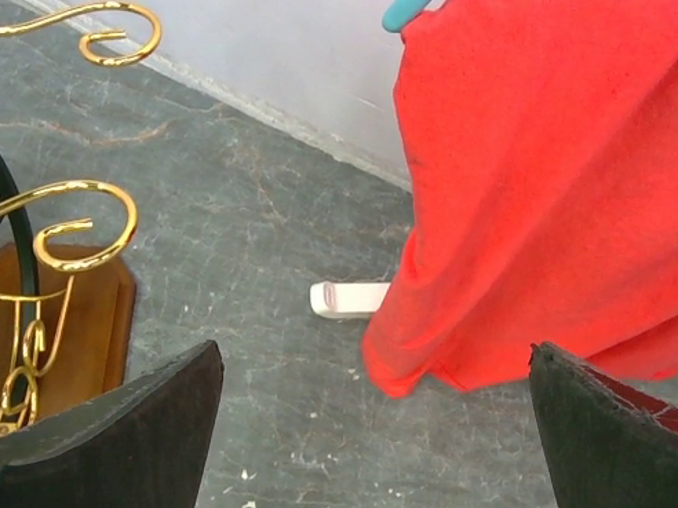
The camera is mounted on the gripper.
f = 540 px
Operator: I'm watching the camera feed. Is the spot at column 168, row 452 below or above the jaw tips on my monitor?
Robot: Below
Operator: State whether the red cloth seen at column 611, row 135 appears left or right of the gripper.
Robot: Right
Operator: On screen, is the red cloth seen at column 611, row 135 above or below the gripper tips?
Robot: Above
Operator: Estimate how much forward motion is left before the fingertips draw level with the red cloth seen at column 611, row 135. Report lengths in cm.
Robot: ~11.0 centimeters
